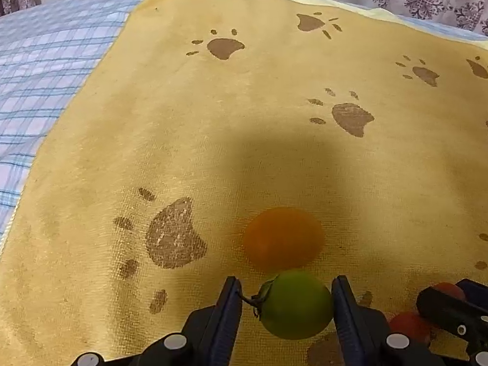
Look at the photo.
The yellow paw-print blanket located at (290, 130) appears at a camera distance of 23 cm.
The real width of the green tomato is roughly 3 cm.
Of the pair the green tomato and the orange, the one farther out is the orange.
